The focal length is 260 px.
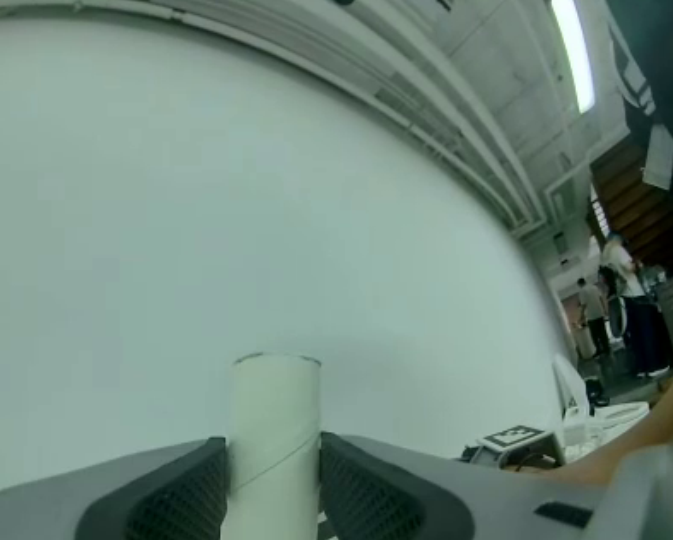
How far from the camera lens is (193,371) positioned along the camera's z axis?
0.253 meters

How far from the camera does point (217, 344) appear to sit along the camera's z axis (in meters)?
0.292

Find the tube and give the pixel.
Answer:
(274, 462)

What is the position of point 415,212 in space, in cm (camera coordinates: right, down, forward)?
(32.2, -23.1, 107.1)

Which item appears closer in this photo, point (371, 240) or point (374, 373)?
point (374, 373)

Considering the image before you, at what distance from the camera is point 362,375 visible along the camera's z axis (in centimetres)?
43.5

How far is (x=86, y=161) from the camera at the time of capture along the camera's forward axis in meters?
0.285

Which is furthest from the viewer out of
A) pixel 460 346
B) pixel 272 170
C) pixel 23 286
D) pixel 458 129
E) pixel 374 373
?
pixel 458 129

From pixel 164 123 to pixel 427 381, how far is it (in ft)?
2.665

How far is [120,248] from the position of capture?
0.263 metres

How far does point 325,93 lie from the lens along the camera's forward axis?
128.0cm

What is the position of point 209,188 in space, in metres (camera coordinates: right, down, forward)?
(-0.223, -0.156, 0.426)

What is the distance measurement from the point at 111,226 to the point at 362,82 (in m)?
1.609

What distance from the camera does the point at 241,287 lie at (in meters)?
0.362

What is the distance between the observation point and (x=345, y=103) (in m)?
1.382

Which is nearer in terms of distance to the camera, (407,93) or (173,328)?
(173,328)

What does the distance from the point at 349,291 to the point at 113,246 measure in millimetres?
420

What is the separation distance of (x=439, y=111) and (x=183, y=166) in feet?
5.993
